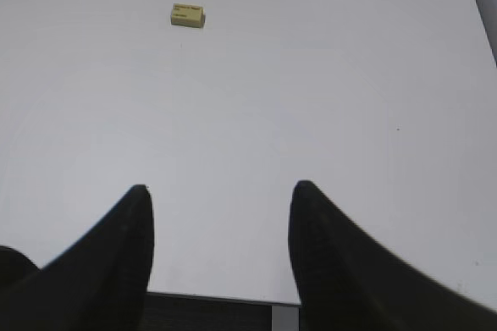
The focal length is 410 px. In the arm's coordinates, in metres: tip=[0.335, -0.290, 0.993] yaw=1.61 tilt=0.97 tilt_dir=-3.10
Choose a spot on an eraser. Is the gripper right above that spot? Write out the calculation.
Eraser: pixel (187, 16)
Going straight down, the gripper lands at: (223, 314)
Error right in the picture ≈ -0.033 m
Error up in the picture ≈ 0.285 m
Picture right, in the arm's axes = (cos(yaw), sin(yaw)) = (cos(1.61), sin(1.61)) = (-0.039, 0.999)
Picture up, in the arm's axes = (-sin(yaw), cos(yaw)) = (-0.999, -0.039)
Move = error right × picture right + error up × picture up = -0.033 × (-0.039, 0.999) + 0.285 × (-0.999, -0.039) = (-0.283, -0.044) m
Goal = tip + move = (0.335, -0.290) + (-0.283, -0.044) = (0.052, -0.334) m
Distance to move = √((-0.283)² + (-0.044)²) = 0.286 m
Lined up (within 0.02 m)? 0.286 ≥ 0.02, so no
